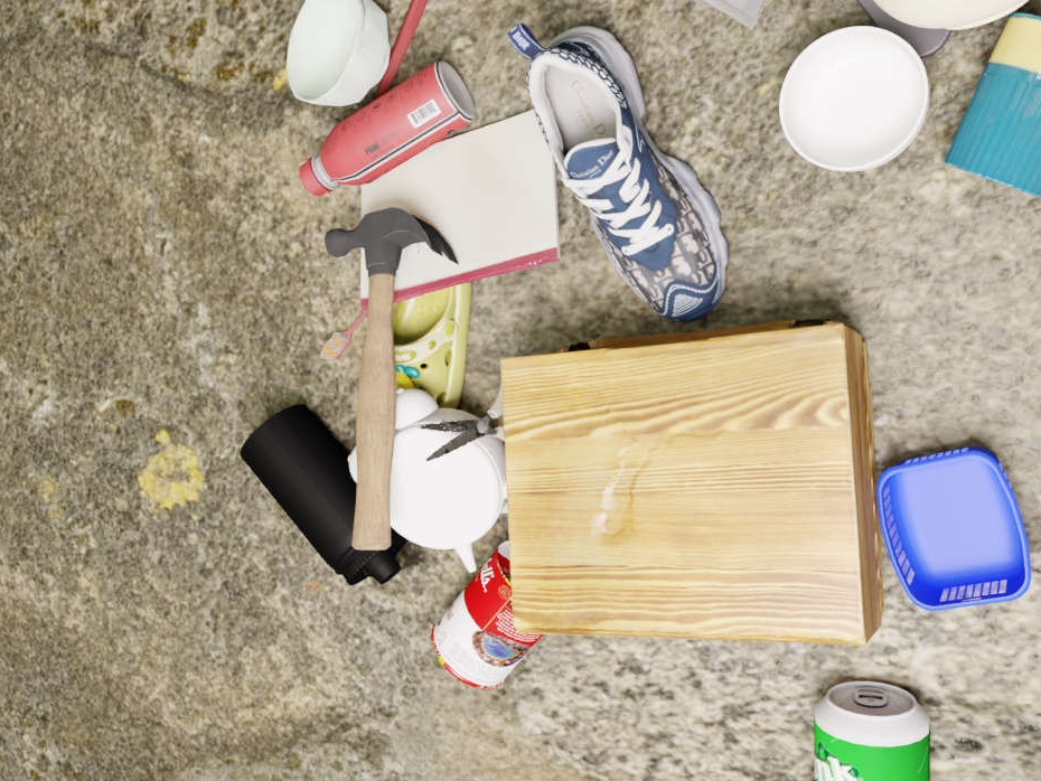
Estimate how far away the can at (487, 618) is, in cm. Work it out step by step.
Edges: (509, 545), (431, 640)
True size ~ 11.7 cm
Size in pixels = sqrt((509 - 431)**2 + (640 - 545)**2) = 123 px
Focal length ~ 1030 px
Depth = focal length * true size / size in pixels = 1030 * 11.7 / 123 = 98.0 cm
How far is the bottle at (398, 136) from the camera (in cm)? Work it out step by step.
Edges: (302, 182), (465, 85)
True size ~ 17.8 cm
Size in pixels = sqrt((465 - 302)**2 + (182 - 85)**2) = 190 px
Depth = focal length * true size / size in pixels = 1030 * 17.8 / 190 = 96.5 cm
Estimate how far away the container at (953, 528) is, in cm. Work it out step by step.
Edges: (935, 453), (970, 605)
True size ~ 12.0 cm
Size in pixels = sqrt((970 - 935)**2 + (605 - 453)**2) = 156 px
Depth = focal length * true size / size in pixels = 1030 * 12.0 / 156 = 79.2 cm
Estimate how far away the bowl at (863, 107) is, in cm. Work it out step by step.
Edges: (778, 99), (929, 99)
True size ~ 11.3 cm
Size in pixels = 929 - 778 = 151 px
Depth = focal length * true size / size in pixels = 1030 * 11.3 / 151 = 77.1 cm
